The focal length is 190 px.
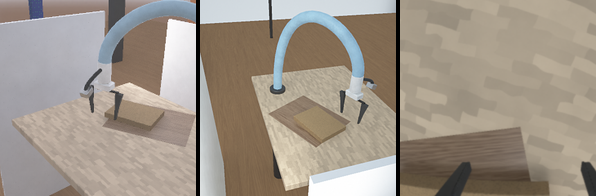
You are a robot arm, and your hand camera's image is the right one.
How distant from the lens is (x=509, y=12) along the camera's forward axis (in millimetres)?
152

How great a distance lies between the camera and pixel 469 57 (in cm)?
17.0

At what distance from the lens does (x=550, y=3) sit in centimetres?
14.3

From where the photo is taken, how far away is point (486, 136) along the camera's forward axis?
0.190 metres

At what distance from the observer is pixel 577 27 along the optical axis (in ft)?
0.475
